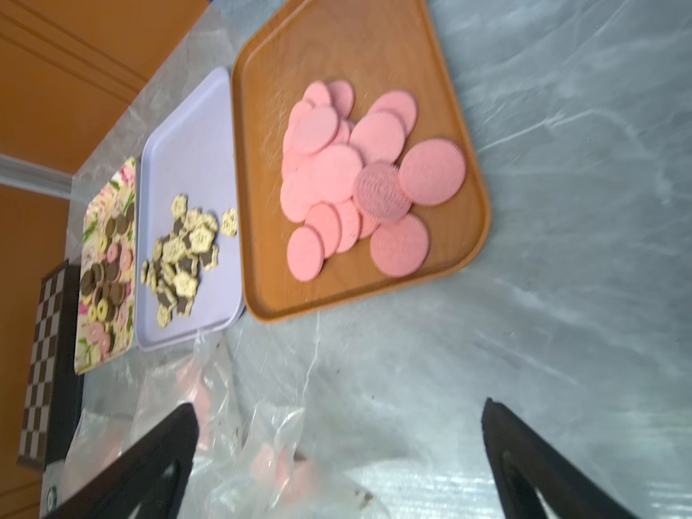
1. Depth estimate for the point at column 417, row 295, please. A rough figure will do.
Depth: 8 inches.
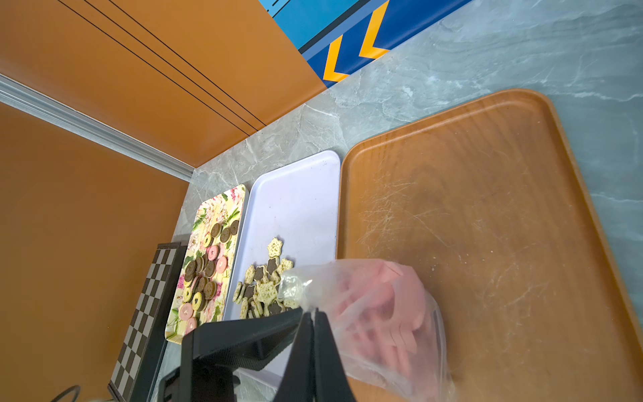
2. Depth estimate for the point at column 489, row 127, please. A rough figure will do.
Depth: 9 inches.
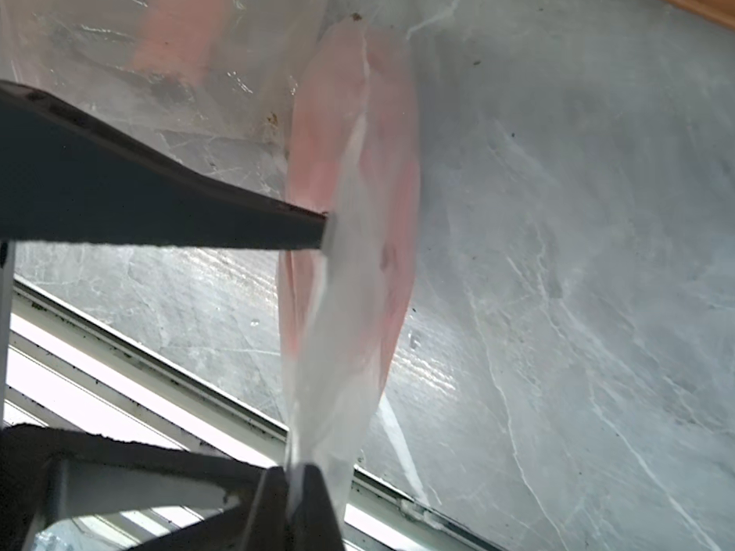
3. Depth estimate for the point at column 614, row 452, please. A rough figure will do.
Depth: 10 inches.
